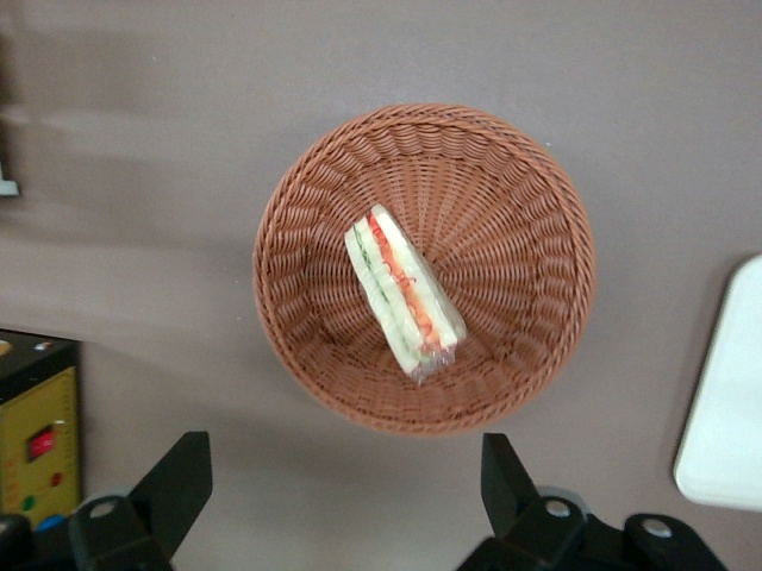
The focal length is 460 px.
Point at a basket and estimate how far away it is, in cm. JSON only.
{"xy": [542, 238], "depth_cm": 41.6}
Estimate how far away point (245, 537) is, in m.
0.540
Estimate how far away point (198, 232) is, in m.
0.456
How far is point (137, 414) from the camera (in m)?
0.509
